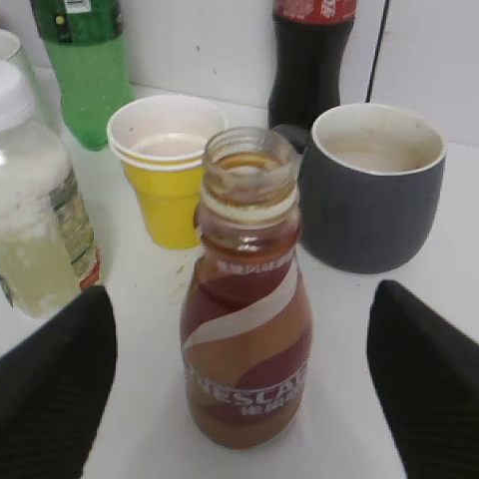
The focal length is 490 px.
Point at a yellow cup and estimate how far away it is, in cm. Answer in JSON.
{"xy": [159, 135], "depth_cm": 32.1}
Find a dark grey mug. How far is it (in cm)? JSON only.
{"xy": [371, 174], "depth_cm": 25.7}
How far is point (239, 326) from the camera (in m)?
0.171
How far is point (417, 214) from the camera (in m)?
0.278
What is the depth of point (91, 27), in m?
0.333
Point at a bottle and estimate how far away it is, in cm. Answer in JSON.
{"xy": [246, 323], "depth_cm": 17.0}
